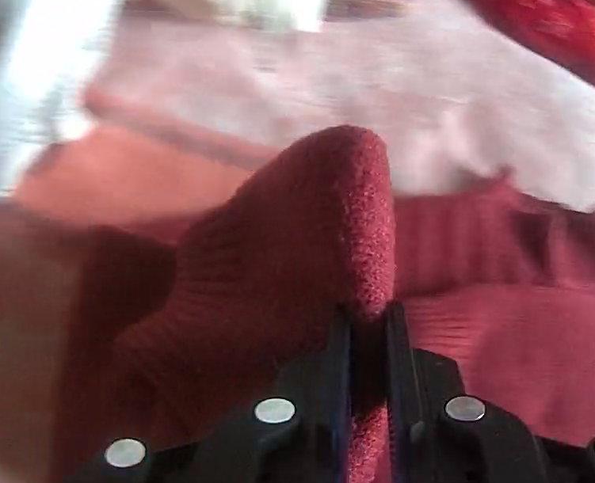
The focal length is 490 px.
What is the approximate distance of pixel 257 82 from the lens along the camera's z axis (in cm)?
37.4

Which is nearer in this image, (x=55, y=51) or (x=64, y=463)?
(x=64, y=463)

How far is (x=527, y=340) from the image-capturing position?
0.284 meters

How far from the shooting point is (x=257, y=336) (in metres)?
0.142

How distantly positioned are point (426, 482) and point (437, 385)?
2.4 centimetres

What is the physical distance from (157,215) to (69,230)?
5.9 cm

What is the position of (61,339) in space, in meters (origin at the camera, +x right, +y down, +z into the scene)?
(-0.134, 0.057, 0.249)

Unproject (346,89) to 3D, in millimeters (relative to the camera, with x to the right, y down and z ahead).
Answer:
(40, -128, 394)

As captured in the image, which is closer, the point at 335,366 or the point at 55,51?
the point at 335,366

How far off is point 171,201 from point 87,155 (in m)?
0.073

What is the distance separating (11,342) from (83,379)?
0.050 meters

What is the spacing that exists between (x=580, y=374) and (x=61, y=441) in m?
0.316

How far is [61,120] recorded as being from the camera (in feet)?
0.995

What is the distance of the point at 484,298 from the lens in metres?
0.296

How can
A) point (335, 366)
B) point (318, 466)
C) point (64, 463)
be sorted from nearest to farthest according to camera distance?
point (318, 466), point (335, 366), point (64, 463)

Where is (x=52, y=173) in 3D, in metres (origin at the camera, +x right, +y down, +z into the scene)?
(-0.169, -0.042, 0.301)

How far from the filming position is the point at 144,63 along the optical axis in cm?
36.5

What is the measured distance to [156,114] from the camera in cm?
34.0

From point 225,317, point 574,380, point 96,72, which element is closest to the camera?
point 225,317

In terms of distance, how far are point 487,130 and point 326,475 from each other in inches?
15.83

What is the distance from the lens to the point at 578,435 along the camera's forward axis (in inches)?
10.02

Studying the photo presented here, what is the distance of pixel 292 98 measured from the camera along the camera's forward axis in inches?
14.71

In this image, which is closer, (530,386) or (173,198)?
(530,386)
